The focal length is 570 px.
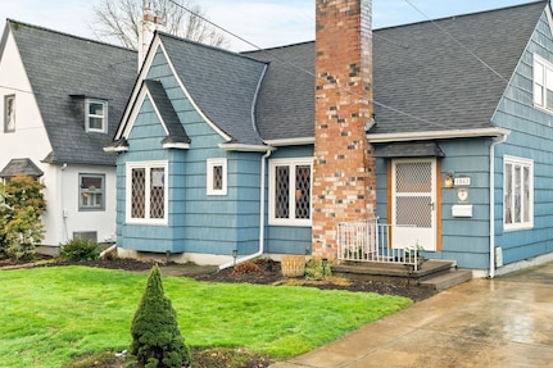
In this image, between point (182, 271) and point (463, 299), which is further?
point (182, 271)

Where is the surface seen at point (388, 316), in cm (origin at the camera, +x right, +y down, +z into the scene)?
(161, 190, 815)

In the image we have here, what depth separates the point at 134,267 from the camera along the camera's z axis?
13.8 meters

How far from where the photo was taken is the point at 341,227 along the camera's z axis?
480 inches

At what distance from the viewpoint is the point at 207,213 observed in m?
13.8

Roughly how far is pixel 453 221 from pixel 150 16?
12.1 metres

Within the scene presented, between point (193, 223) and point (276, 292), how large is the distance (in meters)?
4.89

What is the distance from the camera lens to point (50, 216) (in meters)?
17.7

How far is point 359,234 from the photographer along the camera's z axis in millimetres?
11962

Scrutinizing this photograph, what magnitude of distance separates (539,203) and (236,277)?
304 inches

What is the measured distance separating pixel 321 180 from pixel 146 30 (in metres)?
9.20

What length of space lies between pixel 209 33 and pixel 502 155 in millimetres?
24356

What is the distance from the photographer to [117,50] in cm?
2188

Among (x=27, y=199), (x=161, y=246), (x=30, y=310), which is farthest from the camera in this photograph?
(x=27, y=199)

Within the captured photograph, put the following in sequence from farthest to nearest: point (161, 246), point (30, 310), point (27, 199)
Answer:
point (27, 199)
point (161, 246)
point (30, 310)

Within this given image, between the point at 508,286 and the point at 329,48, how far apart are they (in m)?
6.31

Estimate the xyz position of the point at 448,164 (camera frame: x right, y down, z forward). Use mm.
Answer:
(3532, -396, 11574)

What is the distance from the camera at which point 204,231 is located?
13869mm

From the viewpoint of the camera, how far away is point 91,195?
730 inches

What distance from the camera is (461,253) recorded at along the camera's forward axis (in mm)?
11403

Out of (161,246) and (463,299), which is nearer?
(463,299)

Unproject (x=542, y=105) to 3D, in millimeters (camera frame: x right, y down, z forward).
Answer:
(6744, -1990, 14156)

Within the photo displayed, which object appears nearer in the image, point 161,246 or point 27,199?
point 161,246
